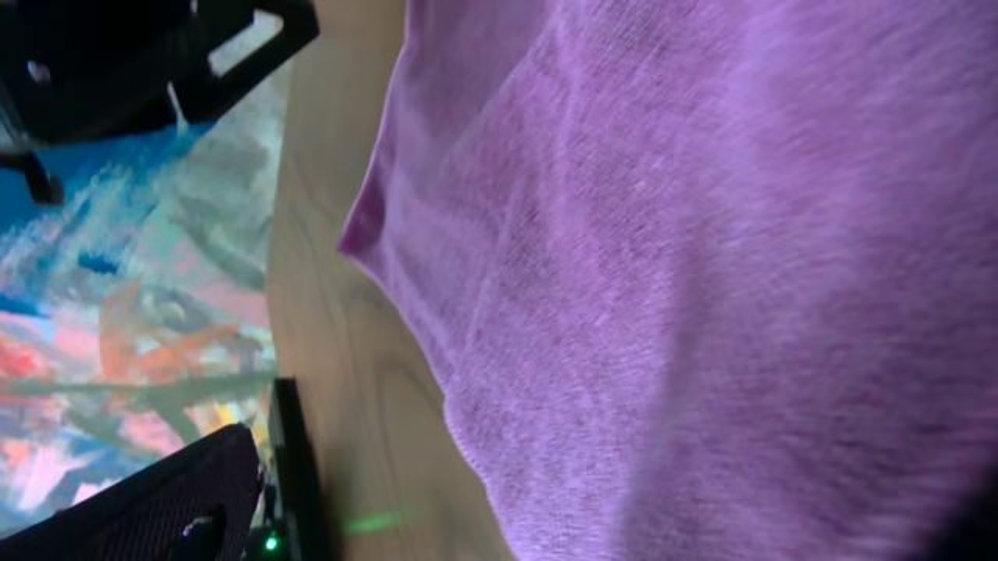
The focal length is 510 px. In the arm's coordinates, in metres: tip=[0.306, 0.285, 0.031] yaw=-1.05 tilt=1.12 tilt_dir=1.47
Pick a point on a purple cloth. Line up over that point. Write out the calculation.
Purple cloth: pixel (671, 234)
Spot straight below the gripper: (650, 442)
Error right in the picture ≈ 0.006 m
Error up in the picture ≈ 0.047 m
Picture right, in the arm's axes = (cos(yaw), sin(yaw)) = (cos(-1.05), sin(-1.05)) = (0.498, -0.867)
Picture up, in the arm's axes = (-sin(yaw), cos(yaw)) = (0.867, 0.498)
Move = error right × picture right + error up × picture up = 0.006 × (0.498, -0.867) + 0.047 × (0.867, 0.498) = (0.044, 0.018) m
Target = tip + move = (0.306, 0.285) + (0.044, 0.018) = (0.350, 0.303) m
Length of the move = √(0.044² + 0.018²) = 0.048 m
Lined up to begin with (within 0.02 m)? 0.048 ≥ 0.02, so no
